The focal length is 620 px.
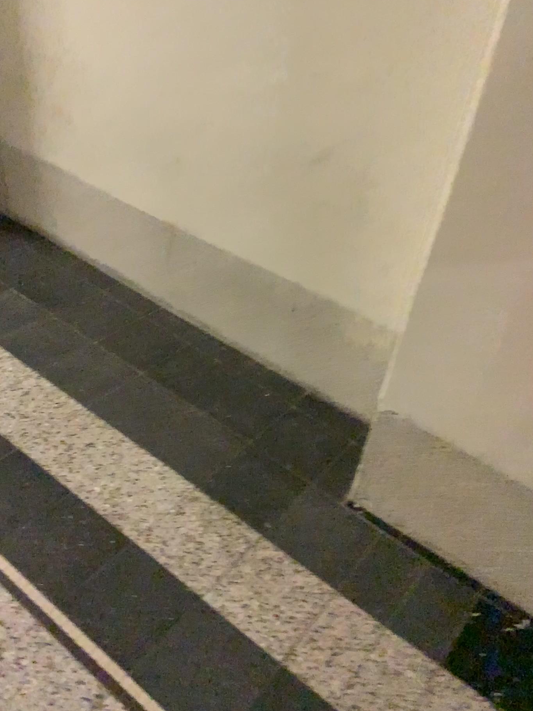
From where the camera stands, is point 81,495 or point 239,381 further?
point 239,381

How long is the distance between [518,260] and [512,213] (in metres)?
0.08

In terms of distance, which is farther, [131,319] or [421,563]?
[131,319]

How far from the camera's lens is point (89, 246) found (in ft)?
7.19

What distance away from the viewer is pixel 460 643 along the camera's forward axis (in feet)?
4.15

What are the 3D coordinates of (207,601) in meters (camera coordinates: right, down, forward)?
(-0.12, 0.50, 1.27)

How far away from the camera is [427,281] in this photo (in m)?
1.14

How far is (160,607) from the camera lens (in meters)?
1.24

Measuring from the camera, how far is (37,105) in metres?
2.05

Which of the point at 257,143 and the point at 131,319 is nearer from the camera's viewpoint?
the point at 257,143

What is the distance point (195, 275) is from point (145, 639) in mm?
1067

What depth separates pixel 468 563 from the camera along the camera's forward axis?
4.52 feet

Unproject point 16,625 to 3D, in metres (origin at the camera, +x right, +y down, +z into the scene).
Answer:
(-0.47, 0.51, 1.18)

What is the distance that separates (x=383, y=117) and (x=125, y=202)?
95 centimetres

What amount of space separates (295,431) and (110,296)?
828 millimetres

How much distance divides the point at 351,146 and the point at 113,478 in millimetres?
949

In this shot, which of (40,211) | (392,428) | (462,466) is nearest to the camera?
(462,466)

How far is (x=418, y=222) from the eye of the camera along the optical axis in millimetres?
1385

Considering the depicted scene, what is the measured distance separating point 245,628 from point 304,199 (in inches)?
38.9

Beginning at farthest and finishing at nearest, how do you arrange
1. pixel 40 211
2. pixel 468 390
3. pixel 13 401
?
pixel 40 211
pixel 13 401
pixel 468 390

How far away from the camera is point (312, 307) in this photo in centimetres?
168

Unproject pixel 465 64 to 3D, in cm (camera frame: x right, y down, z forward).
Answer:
(38, -55, 118)

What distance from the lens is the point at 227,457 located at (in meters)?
1.59
